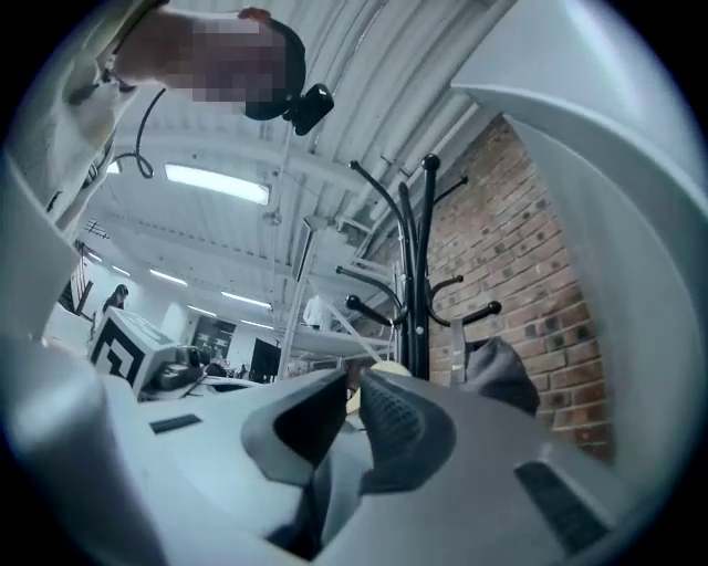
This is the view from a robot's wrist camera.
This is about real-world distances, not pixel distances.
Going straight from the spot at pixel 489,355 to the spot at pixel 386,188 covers 131 cm.
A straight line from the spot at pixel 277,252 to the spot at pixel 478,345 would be 286 cm long.
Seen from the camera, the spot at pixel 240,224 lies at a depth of 204 cm.
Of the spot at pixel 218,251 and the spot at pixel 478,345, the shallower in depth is the spot at pixel 478,345.
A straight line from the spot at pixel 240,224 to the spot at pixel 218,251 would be 89 cm long.
